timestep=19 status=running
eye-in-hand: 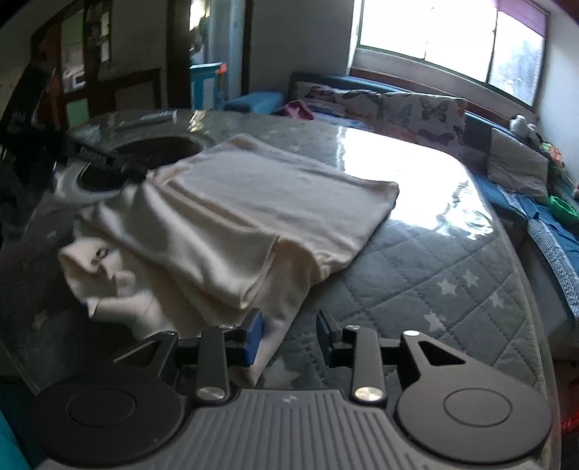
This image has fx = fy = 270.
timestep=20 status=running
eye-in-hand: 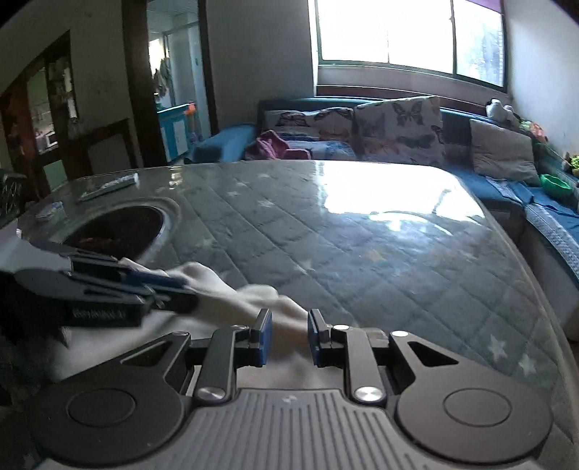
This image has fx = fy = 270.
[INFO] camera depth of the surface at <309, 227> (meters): 0.34
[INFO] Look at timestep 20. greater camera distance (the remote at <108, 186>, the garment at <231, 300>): remote
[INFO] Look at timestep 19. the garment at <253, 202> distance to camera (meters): 0.30
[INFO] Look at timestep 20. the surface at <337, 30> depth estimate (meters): 1.92
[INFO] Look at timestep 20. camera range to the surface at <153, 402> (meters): 0.05
